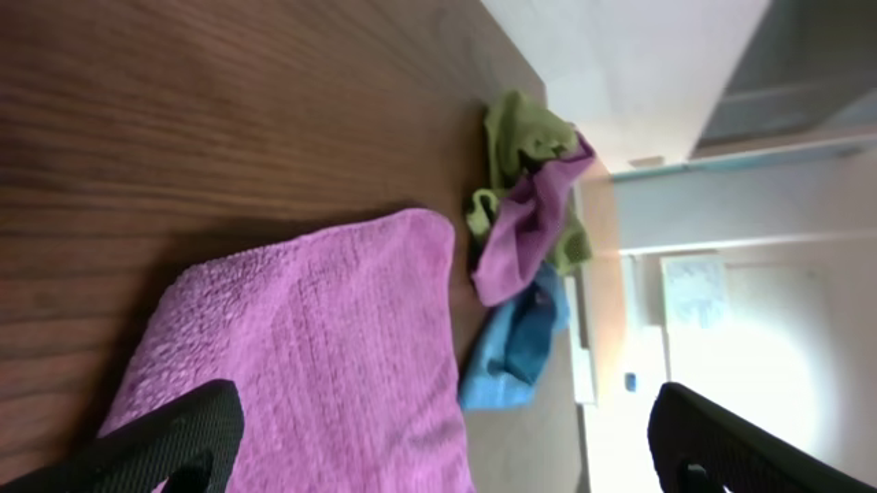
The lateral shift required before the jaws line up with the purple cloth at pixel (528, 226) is 9 cm right.
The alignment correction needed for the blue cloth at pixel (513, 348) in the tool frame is 8 cm right and 24 cm down.
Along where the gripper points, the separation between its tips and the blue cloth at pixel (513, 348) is 31 cm.
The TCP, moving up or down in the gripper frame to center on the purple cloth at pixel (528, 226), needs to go 12 cm down.
